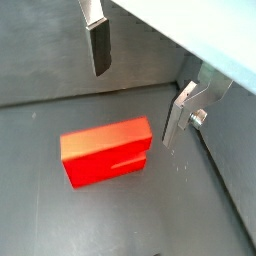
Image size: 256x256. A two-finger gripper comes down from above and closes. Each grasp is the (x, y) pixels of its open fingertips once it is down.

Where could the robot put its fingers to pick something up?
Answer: [[104, 124], [112, 190]]

